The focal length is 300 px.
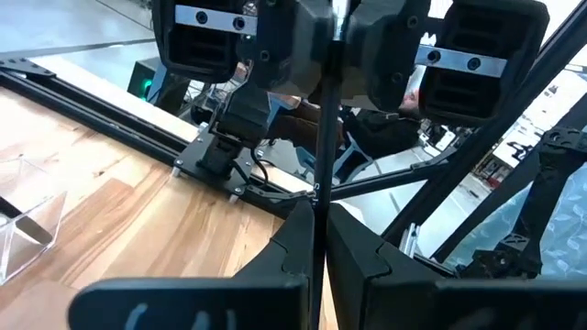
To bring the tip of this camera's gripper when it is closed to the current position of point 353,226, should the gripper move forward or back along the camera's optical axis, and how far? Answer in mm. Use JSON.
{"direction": "back", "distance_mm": 25}

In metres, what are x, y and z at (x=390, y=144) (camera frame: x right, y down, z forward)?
(0.618, -0.153, 1.942)

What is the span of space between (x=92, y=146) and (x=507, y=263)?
78.1 centimetres

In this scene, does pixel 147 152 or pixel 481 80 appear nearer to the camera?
pixel 481 80

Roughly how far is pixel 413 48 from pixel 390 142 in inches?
74.65

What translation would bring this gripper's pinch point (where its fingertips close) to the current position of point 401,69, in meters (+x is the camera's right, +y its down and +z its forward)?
(0.039, -0.065, 0.029)

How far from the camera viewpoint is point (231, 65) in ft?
0.553

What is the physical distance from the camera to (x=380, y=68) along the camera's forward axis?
13.7cm

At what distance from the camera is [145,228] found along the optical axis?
38.0 cm

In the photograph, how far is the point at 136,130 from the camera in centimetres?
53.1

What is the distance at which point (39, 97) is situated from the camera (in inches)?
18.42

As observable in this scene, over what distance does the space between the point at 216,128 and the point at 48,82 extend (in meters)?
0.309

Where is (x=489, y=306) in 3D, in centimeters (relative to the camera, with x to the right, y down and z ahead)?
(2.4, 1.7, 3.6)

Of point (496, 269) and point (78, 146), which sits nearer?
point (78, 146)

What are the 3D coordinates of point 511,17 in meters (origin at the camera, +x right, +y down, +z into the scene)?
(0.102, -0.071, 0.139)

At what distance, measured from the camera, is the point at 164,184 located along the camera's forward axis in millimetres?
466

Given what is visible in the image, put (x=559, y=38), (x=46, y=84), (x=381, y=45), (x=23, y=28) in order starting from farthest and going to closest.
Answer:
(x=23, y=28)
(x=46, y=84)
(x=559, y=38)
(x=381, y=45)

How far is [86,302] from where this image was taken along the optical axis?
0.113 feet

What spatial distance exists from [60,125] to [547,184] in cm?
86.4

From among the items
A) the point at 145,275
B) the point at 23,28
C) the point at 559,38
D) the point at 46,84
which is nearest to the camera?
the point at 145,275

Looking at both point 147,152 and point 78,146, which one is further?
point 147,152

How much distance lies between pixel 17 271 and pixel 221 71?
0.918ft

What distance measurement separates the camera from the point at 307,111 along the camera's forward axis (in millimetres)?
1995

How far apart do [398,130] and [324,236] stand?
199.8 cm

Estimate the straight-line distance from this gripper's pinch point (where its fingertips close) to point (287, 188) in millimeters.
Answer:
522

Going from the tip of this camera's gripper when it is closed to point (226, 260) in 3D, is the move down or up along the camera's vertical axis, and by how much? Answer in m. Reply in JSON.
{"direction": "down", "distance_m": 0.108}

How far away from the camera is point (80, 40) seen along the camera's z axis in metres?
2.601
